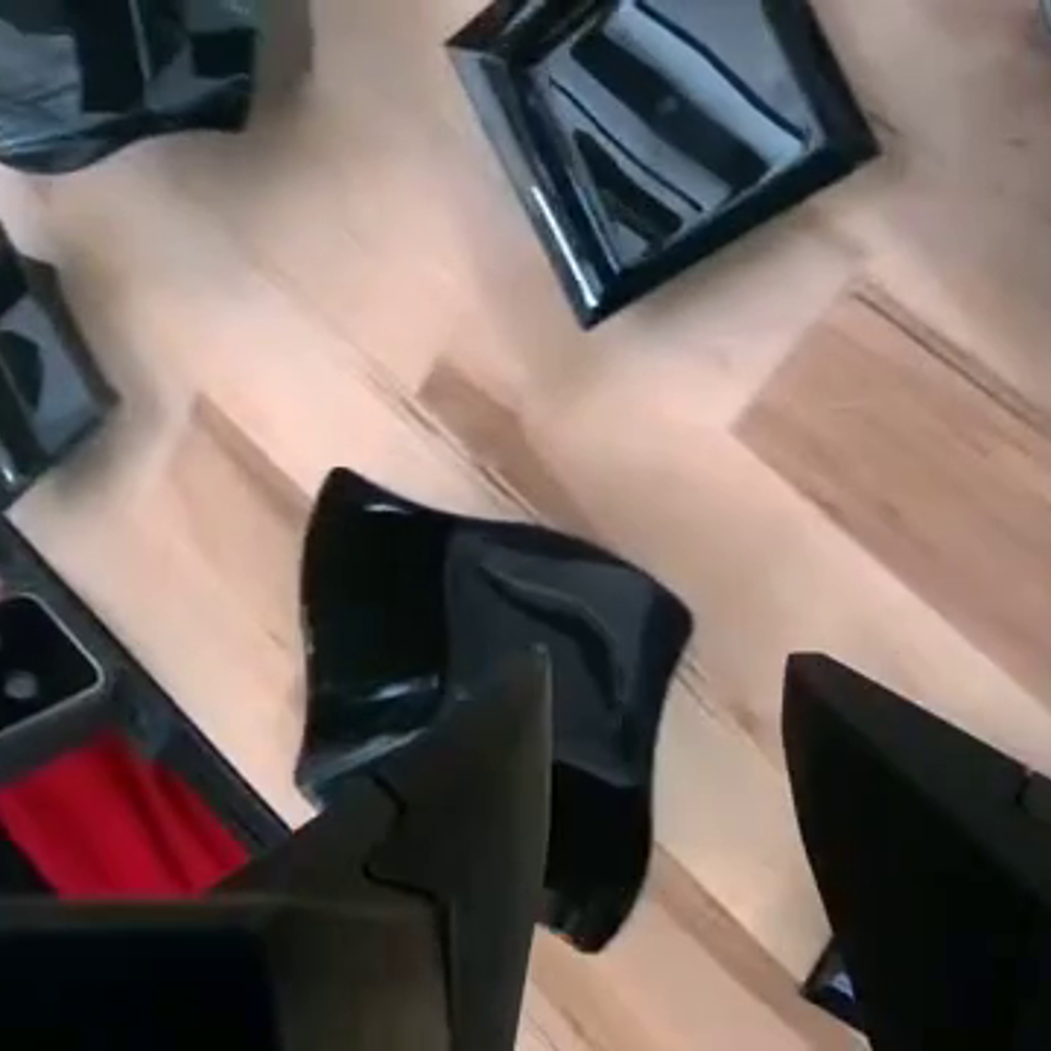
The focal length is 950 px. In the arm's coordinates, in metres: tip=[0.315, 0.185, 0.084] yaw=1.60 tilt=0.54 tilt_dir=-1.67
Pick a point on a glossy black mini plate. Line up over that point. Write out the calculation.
Glossy black mini plate: pixel (667, 106)
Spot straight below the gripper: (881, 506)
Offset right in the image ≈ -0.044 m
Offset up in the image ≈ 0.073 m
Image right, in the arm's axes = (cos(yaw), sin(yaw)) = (cos(1.60), sin(1.60)) = (-0.029, 1.000)
Image up, in the arm's axes = (-sin(yaw), cos(yaw)) = (-1.000, -0.029)
Move = offset right × image right + offset up × image up = -0.044 × (-0.029, 1.000) + 0.073 × (-1.000, -0.029) = (-0.072, -0.046) m
New position = tip + move = (0.315, 0.185) + (-0.072, -0.046) = (0.243, 0.139) m
Distance to move = √((-0.072)² + (-0.046)²) = 0.085 m
Lined up to begin with (within 0.02 m)? 0.085 ≥ 0.02, so no
